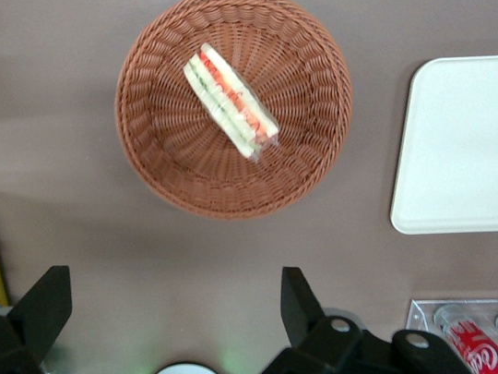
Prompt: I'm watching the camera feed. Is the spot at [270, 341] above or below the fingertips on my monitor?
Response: below

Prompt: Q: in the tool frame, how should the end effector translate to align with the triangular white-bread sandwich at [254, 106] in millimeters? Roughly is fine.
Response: right 68 millimetres / up 68 millimetres

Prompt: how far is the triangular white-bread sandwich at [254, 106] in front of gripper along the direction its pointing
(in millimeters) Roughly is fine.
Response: approximately 241 millimetres

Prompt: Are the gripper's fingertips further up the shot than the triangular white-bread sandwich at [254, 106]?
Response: no

